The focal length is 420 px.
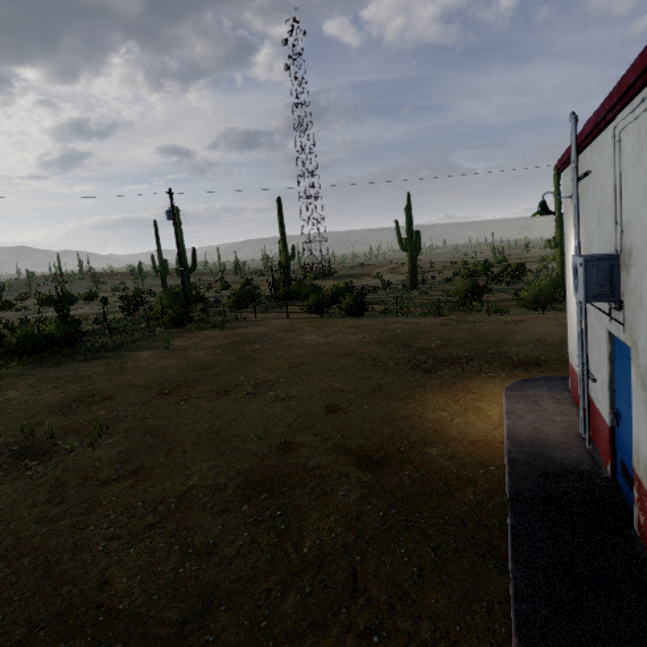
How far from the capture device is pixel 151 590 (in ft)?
16.2

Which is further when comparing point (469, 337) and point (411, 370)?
point (469, 337)

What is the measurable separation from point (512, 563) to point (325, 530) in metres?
2.26

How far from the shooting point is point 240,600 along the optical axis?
15.5 feet

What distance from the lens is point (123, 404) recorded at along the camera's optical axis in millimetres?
12048

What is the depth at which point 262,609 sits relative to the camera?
456cm

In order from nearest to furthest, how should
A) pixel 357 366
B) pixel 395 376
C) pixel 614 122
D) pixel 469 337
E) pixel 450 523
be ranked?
1. pixel 614 122
2. pixel 450 523
3. pixel 395 376
4. pixel 357 366
5. pixel 469 337

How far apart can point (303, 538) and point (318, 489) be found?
1097mm

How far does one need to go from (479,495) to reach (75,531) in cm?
574

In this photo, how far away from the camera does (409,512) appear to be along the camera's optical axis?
19.2 ft

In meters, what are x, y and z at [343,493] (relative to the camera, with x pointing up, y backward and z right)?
(-2.53, -6.45, 0.32)

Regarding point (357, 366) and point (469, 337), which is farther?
point (469, 337)

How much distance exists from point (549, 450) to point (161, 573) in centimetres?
599

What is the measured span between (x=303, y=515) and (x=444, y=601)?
7.53 ft

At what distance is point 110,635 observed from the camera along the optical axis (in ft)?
14.5

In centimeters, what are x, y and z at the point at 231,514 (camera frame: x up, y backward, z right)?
(-274, -629, -131)

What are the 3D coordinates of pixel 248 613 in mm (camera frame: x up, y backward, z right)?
(-2974, -4531, -757)

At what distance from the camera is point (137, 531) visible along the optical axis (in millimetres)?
6097

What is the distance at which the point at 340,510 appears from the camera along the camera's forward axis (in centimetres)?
606

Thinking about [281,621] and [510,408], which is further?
[510,408]

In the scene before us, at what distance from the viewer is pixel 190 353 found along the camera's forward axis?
60.8ft

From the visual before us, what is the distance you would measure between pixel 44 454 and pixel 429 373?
368 inches

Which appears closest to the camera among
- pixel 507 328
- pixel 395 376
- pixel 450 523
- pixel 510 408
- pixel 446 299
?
pixel 450 523
